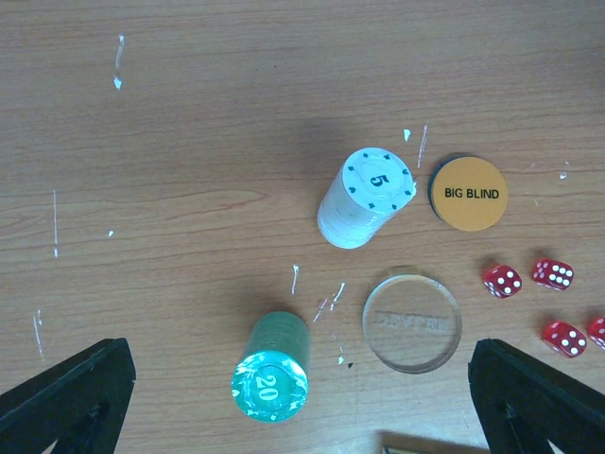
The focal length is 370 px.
<question>Which side of the red die at (560, 335), right or left in the camera view, faces away from the orange Big Blind disc?</question>
<answer>Right.</answer>
<question>Counting pixel columns from the left edge, does the orange Big Blind disc sit in a lower-numbered column than the red die at (560, 335)?</question>
<answer>Yes.</answer>
